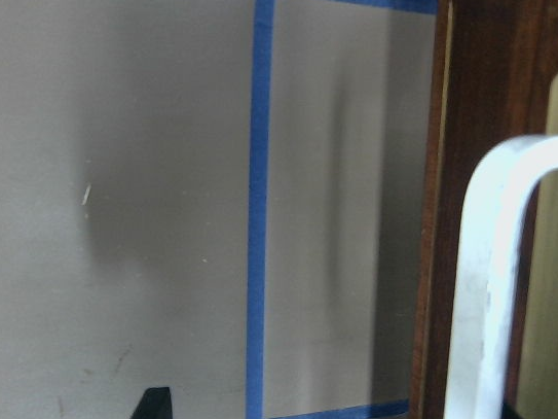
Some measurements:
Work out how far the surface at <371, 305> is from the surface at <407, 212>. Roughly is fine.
approximately 0.06 m
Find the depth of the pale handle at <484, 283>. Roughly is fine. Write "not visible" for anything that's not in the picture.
approximately 0.13 m
